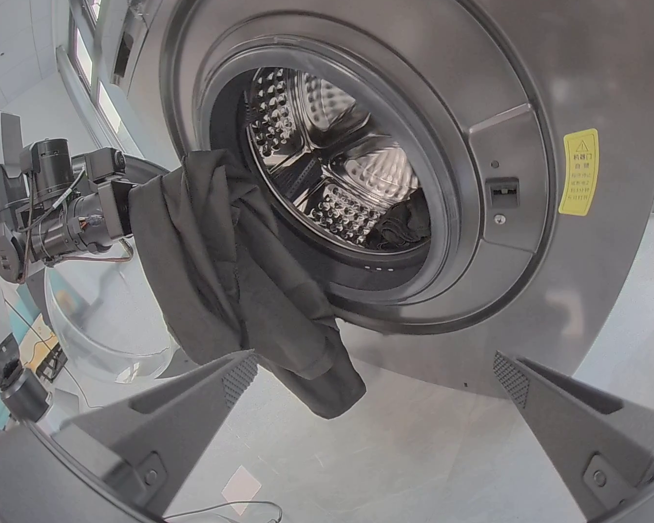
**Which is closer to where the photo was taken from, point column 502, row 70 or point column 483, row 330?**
point column 502, row 70

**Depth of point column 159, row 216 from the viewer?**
21.9 cm

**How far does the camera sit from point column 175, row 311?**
23.6 cm

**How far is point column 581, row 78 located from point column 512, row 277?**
16.0 cm

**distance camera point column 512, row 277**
17.7 cm

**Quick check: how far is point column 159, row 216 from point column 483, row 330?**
34.4 cm

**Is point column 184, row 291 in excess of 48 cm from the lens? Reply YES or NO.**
NO

